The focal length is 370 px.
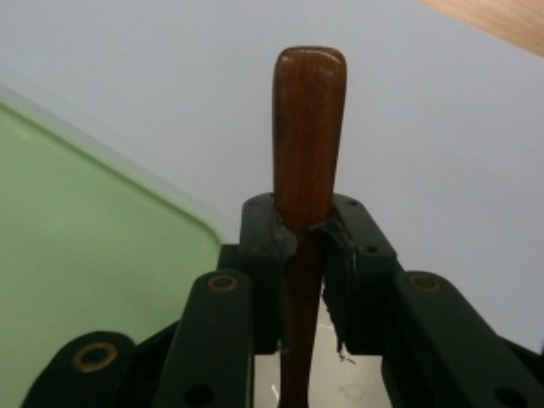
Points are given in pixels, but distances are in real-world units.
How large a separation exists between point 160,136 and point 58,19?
0.411 ft

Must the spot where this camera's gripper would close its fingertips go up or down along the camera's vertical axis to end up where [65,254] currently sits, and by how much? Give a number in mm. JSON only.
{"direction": "down", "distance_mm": 27}

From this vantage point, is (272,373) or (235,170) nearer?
(272,373)

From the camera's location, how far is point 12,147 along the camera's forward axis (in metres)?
0.26

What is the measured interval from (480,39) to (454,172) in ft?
0.36

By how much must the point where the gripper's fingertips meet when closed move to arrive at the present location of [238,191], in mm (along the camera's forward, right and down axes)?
(146, -31, -15)

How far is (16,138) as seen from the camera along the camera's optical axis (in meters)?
0.26

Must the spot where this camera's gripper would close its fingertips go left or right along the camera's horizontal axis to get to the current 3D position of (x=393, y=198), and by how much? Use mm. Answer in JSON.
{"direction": "right", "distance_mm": 78}

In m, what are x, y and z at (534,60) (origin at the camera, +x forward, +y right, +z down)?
(0.283, 0.201, -0.110)

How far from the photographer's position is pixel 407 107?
0.898ft

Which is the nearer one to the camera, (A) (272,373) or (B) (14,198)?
(A) (272,373)

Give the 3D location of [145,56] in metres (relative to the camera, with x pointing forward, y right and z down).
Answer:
(0.274, -0.095, -0.110)

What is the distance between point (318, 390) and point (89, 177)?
0.21 m

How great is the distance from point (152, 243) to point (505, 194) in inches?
9.83

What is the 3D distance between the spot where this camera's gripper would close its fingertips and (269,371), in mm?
136

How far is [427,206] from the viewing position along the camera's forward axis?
0.26m

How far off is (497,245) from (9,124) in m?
0.35

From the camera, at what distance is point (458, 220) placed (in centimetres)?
26.0

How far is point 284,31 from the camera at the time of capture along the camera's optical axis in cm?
28.2

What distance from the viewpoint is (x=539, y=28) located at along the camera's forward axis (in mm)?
311

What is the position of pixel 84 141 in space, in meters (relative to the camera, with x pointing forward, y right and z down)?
(0.260, -0.134, -0.044)

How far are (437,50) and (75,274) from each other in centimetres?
30.7

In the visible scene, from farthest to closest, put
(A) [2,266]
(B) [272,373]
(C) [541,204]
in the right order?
(C) [541,204]
(A) [2,266]
(B) [272,373]

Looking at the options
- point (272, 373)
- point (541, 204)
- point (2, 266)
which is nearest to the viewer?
point (272, 373)

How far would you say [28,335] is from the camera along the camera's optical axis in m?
0.23

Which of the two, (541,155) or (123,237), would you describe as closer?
(123,237)

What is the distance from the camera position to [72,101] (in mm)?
266
